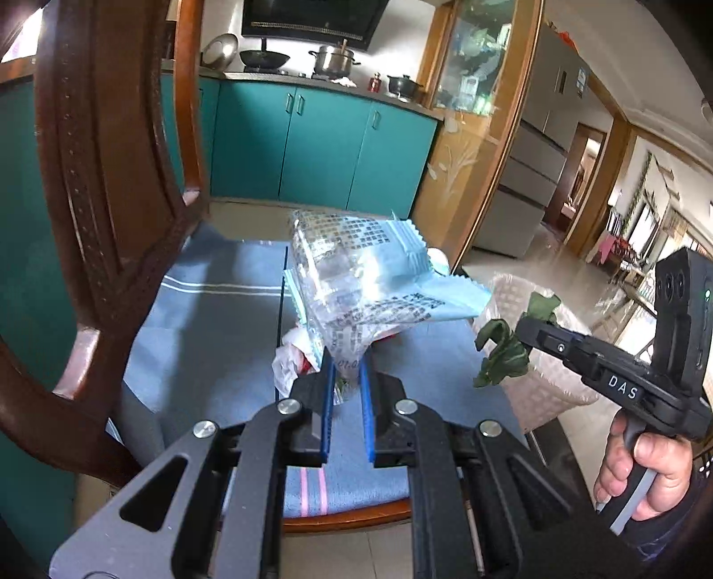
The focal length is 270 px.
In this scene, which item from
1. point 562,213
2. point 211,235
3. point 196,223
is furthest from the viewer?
point 562,213

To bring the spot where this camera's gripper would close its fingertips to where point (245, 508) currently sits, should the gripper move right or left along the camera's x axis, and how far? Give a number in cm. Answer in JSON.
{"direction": "left", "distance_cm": 2.0}

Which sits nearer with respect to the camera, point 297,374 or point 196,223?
point 297,374

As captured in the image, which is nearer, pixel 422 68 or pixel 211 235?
pixel 211 235

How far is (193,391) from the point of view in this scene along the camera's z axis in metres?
0.214

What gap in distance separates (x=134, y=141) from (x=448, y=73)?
1.888 m

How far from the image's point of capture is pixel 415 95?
1.533 metres

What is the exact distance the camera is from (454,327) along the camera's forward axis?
0.357 meters

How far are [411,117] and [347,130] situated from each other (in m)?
0.385

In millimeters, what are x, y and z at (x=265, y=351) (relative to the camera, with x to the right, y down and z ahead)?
(-83, 68, 275)

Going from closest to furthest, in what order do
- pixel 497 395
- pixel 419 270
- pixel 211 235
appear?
1. pixel 419 270
2. pixel 497 395
3. pixel 211 235

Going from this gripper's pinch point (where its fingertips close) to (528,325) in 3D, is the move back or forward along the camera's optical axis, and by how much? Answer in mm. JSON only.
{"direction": "forward", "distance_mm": 32}

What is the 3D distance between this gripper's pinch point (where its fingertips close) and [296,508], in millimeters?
131

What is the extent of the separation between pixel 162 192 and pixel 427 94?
192.4 cm

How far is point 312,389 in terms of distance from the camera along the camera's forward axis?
8.9 centimetres

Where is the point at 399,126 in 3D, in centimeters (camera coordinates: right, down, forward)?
(31.4, -91.9, 135.4)

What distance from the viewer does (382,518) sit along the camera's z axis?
6.39 inches

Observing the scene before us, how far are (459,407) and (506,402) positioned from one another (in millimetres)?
71

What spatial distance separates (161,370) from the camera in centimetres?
21.9

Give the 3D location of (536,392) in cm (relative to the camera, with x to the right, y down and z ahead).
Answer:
(23.5, 12.9, 25.8)

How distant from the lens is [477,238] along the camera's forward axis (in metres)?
1.704

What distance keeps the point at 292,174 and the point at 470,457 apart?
1.589 metres

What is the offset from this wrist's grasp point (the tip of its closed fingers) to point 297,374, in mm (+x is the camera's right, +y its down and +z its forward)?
(-41, 41, 97)

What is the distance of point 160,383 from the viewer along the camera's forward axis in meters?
0.208

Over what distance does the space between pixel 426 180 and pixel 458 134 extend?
1.281ft

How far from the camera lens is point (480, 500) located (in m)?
0.047

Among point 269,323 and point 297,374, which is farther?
point 269,323
